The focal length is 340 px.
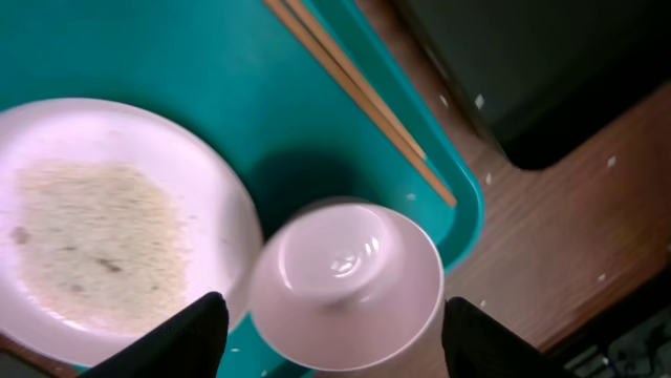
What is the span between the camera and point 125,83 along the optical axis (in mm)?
201

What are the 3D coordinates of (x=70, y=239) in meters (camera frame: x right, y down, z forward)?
(-0.173, 0.032, 0.219)

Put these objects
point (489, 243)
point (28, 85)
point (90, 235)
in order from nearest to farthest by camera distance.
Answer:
point (28, 85) < point (90, 235) < point (489, 243)

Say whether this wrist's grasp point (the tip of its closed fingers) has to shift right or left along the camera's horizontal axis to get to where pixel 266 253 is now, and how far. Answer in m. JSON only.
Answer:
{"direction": "left", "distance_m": 0.043}

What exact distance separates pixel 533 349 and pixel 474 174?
0.642 feet

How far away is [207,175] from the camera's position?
21.0cm

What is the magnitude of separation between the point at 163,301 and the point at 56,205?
0.092 m

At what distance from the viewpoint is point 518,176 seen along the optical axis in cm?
25.1

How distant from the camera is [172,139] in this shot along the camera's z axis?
0.647 ft

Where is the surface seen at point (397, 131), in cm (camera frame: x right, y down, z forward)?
(4.0, -3.8, 22.5)

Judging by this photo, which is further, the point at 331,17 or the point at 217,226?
the point at 217,226

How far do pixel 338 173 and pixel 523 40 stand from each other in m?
0.147

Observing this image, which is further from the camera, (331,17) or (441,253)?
(441,253)

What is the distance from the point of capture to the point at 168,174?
0.209m

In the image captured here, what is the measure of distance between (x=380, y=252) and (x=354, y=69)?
0.127 m

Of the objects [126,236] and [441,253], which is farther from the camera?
[441,253]

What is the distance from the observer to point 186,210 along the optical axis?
0.718ft

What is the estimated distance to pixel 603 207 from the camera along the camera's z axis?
0.877 ft

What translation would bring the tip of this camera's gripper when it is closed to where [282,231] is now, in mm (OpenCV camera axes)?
(-33, -8, 119)

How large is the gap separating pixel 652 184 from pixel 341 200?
0.818 feet

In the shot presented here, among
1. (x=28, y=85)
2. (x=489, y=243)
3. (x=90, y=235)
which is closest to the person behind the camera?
(x=28, y=85)

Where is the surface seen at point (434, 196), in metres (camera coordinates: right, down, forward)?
(0.070, 0.005, 0.244)

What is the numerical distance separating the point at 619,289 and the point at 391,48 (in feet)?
0.943

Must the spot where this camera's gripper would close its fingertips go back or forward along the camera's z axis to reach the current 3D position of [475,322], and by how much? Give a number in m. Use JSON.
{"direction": "back", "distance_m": 0.017}

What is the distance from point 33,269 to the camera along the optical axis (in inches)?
8.72

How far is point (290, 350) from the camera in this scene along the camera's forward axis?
0.708 feet

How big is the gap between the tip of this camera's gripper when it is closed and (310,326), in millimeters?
156
